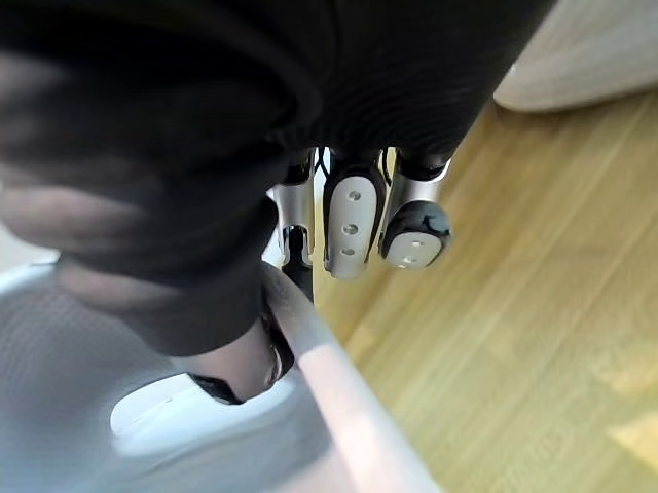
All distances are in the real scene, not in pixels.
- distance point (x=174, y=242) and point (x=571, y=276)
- 5.2 inches
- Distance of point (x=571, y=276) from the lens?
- 4.5 inches
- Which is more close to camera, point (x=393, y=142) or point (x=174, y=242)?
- point (x=174, y=242)
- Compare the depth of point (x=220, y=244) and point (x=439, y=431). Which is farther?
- point (x=439, y=431)
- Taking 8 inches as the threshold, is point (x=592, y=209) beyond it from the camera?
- no
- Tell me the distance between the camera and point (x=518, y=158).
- 6.0 inches
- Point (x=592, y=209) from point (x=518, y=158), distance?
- 1.9 inches
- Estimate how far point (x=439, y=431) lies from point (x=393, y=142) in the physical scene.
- 5.2 inches
